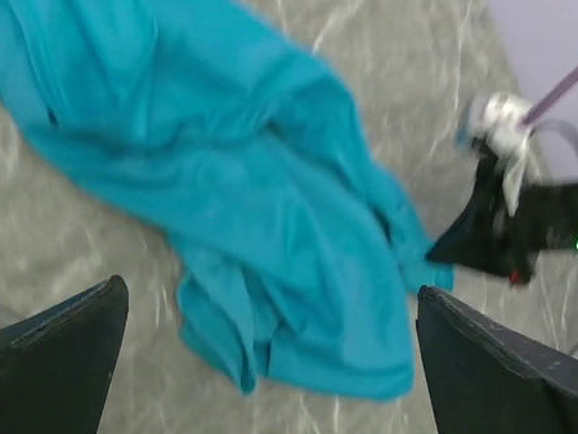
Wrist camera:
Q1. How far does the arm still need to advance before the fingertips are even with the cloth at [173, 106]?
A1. 9.3 inches from the fingertips.

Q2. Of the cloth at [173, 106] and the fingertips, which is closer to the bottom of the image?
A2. The fingertips are nearer the bottom of the image than the cloth at [173, 106].

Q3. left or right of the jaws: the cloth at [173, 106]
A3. Looks like left.

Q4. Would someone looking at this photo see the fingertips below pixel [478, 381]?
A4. No.

